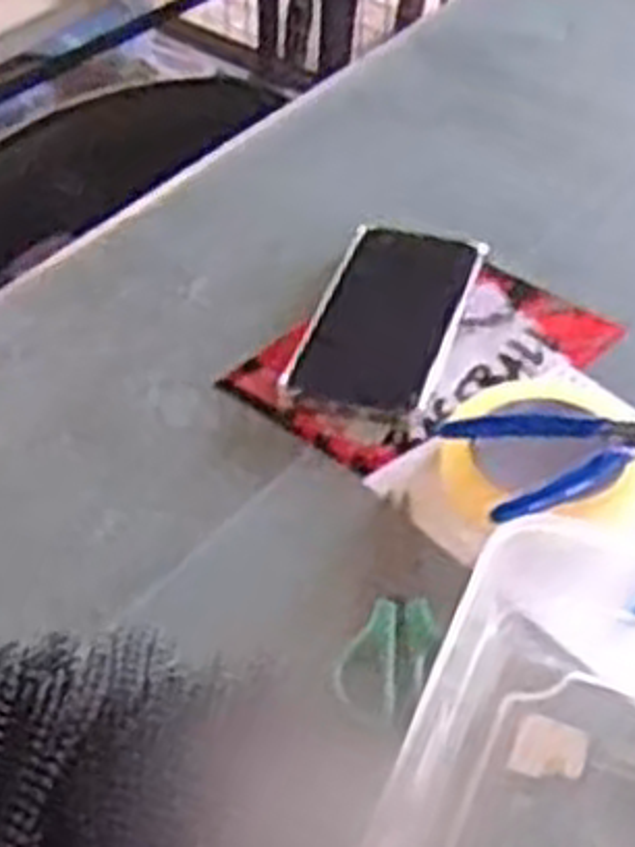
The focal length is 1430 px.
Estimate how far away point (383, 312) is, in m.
0.820
